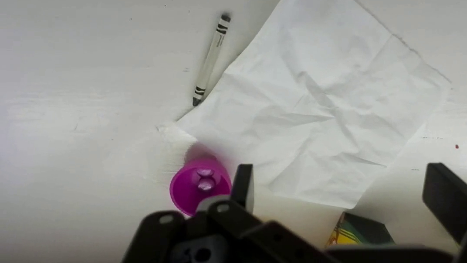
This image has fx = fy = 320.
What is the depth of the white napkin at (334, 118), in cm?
34.3
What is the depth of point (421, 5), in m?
0.29
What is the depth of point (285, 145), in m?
0.34
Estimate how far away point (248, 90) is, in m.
0.31
